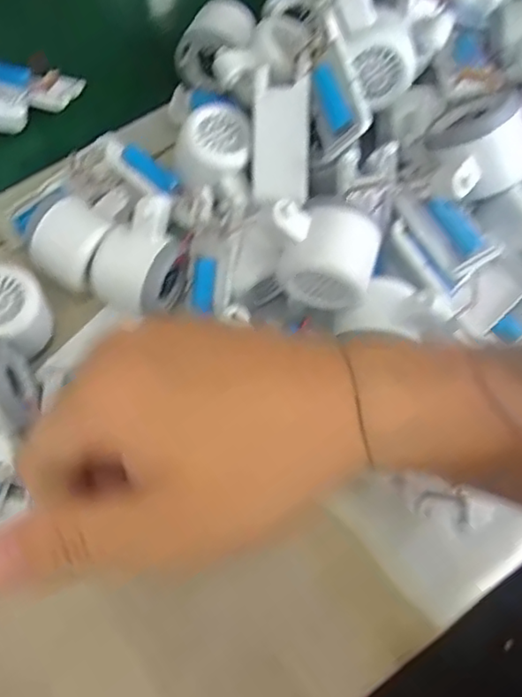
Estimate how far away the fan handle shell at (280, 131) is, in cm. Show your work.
Opposite edges: (302, 77), (301, 203)
Physical size ≈ 9.0 cm
Apparent size = √((302 - 301)² + (203 - 77)²) = 126 px
Focal length ≈ 610 px
Depth = focal length · physical size / apparent size = 610 · 9.0 / 126 = 43.6 cm
